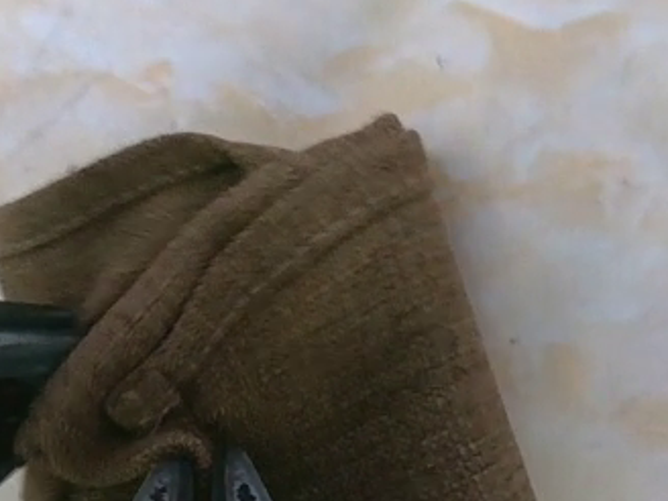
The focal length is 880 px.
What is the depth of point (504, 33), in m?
0.150
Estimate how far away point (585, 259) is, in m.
0.144
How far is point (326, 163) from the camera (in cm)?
13.7
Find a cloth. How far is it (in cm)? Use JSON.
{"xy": [247, 261], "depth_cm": 13.6}
